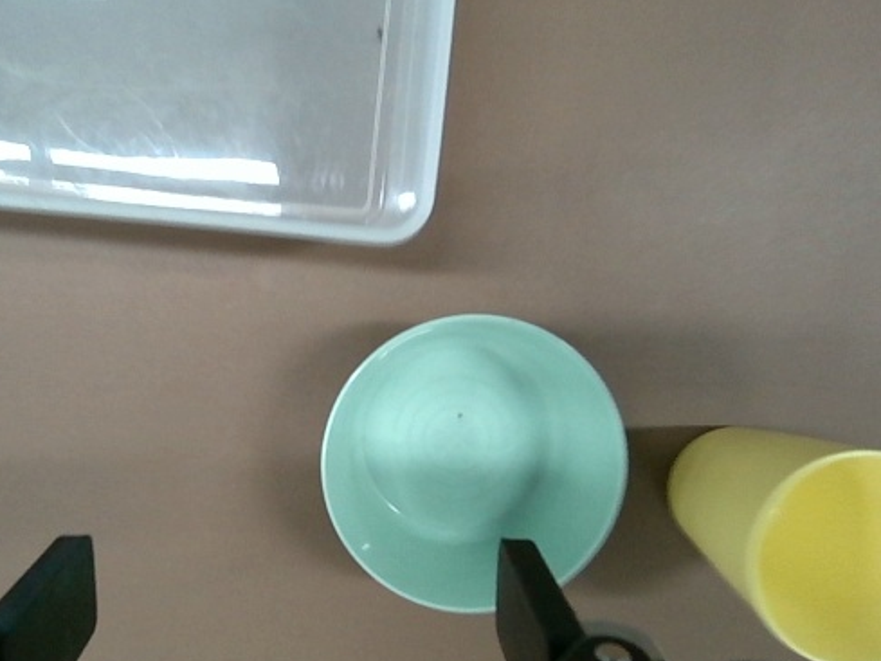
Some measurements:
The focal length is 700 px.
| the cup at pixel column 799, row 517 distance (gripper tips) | 24.7 cm |
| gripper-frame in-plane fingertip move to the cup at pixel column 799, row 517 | right: 20.7 cm; down: 3.5 cm |
